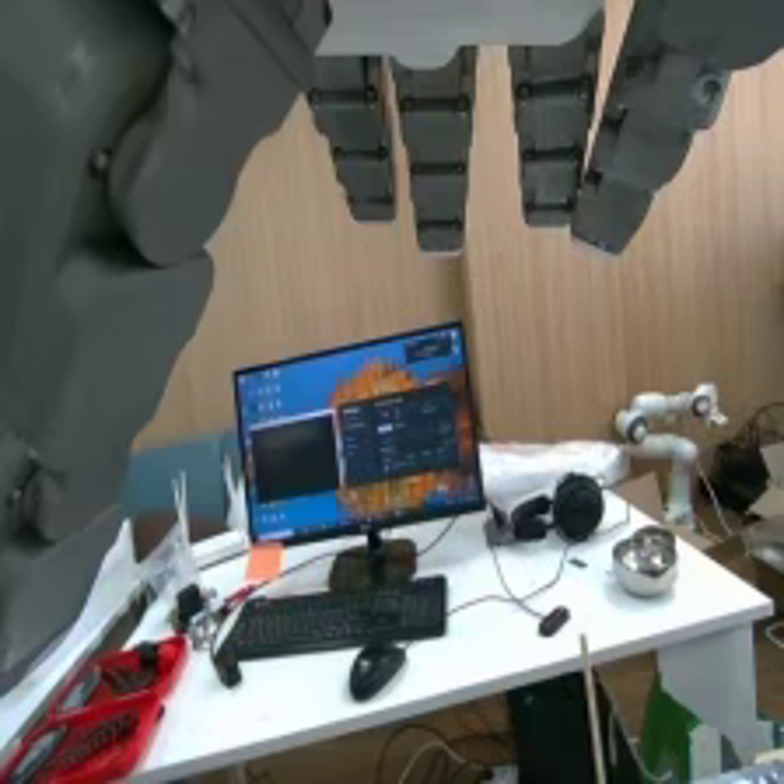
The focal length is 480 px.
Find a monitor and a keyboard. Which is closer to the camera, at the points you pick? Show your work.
Monitor: pixel (376, 435), depth: about 110.0 cm
Keyboard: pixel (418, 607), depth: about 92.4 cm
Depths: 92.4 < 110.0
Answer: keyboard
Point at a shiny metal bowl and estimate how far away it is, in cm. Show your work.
Pixel: (645, 561)
Edges: (614, 561), (677, 561)
Size in pixels = 677 - 614 = 63 px
True size: about 10.7 cm
Depth = focal length * true size / size in pixels = 480 * 10.7 / 63 = 81.5 cm
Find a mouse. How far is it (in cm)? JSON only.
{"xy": [372, 666], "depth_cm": 77.0}
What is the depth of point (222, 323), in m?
2.685
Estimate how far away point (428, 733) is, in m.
1.748
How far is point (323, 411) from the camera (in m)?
1.112
